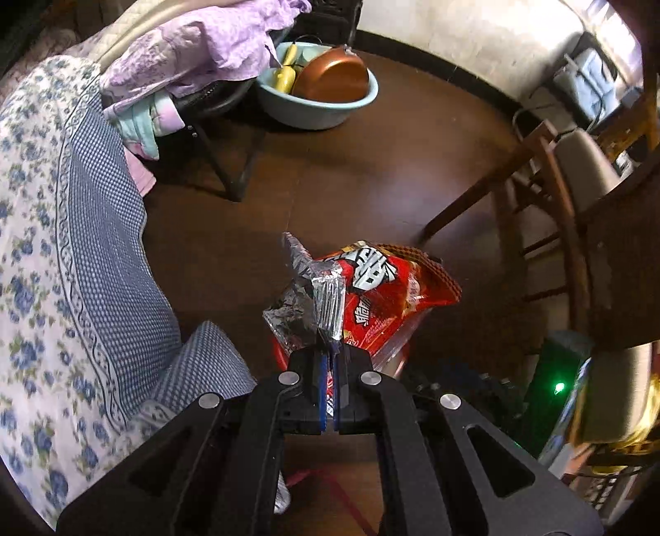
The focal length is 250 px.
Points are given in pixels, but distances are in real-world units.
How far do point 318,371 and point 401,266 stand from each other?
0.262ft

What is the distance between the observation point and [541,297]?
0.27 m

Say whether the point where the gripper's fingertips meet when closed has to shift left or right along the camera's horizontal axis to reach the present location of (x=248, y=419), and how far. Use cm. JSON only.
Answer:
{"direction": "left", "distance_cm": 2.3}

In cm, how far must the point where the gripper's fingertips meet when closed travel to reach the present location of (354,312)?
1.7

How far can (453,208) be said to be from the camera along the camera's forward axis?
543mm

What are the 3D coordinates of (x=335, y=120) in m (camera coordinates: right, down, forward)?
(0.013, -0.412, 0.647)

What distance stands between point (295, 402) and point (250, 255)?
0.50 m

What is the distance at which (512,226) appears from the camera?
0.34 m

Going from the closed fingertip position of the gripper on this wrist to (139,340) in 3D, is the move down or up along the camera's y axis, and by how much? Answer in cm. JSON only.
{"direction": "down", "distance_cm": 4.6}

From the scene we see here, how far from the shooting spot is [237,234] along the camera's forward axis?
552mm

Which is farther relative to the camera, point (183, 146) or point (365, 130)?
point (365, 130)

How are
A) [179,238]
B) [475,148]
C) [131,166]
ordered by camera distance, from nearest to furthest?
1. [131,166]
2. [179,238]
3. [475,148]

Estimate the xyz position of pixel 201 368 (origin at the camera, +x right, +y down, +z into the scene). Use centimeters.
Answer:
(-13.4, 10.8, 22.3)

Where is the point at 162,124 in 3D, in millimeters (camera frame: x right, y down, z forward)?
(-259, -215, 284)

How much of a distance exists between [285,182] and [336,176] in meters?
0.14

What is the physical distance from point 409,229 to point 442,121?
591mm

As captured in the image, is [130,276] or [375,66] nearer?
[130,276]

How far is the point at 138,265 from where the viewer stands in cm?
31.5

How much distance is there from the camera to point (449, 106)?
0.92 metres

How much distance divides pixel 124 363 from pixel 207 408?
178mm

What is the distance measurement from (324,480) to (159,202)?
29.31 inches

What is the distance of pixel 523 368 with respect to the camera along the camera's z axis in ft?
0.85

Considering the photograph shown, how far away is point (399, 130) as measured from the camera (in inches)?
30.31

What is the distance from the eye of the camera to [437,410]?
0.208 ft

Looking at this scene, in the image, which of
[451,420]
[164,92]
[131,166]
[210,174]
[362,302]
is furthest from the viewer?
[210,174]

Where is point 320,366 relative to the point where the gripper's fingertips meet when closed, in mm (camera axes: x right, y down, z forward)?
(-4, 4, -41)

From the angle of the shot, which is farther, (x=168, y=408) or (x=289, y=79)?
(x=289, y=79)
